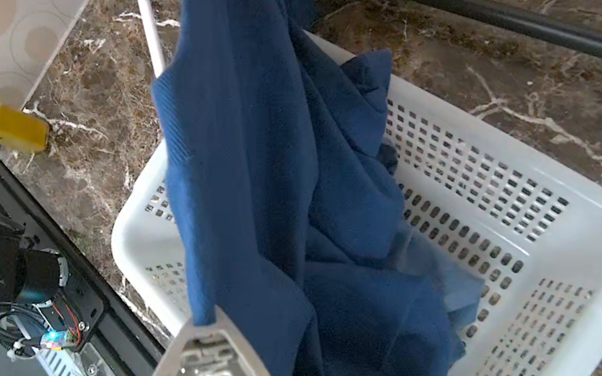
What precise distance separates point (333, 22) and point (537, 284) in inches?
12.47

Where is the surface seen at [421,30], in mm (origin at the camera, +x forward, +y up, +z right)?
(466, 153, 120)

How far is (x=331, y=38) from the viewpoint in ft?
1.626

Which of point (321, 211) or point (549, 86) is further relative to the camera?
point (549, 86)

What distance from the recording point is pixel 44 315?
0.512 meters

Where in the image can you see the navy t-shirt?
(270, 200)

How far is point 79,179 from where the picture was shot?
57.0 cm

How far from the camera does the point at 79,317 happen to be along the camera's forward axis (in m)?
0.508

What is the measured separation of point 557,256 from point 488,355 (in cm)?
8.9

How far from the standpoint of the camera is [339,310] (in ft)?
0.997

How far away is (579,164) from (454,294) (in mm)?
165

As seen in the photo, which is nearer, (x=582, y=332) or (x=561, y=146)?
(x=582, y=332)

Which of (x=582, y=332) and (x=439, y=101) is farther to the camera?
(x=439, y=101)

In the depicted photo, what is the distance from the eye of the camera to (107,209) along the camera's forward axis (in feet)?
1.781

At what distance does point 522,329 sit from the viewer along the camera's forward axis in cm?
34.5

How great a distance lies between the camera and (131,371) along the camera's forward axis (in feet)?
1.589

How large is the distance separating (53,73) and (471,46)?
0.585 metres

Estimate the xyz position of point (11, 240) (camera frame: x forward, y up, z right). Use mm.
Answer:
(458, -56, -332)

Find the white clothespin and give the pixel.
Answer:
(202,368)
